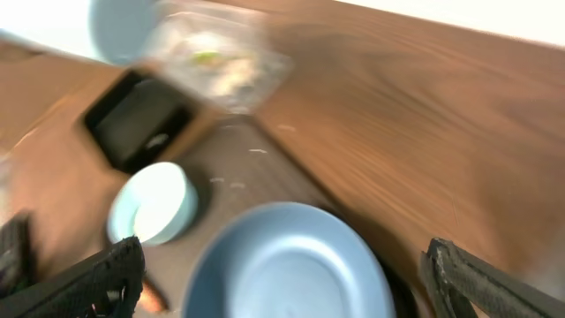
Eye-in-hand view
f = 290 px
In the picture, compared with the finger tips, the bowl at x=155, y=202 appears higher.
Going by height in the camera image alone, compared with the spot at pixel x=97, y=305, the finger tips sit higher.
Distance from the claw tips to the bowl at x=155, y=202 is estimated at 16 inches.
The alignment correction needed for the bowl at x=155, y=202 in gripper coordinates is 8 inches left and 7 inches down.
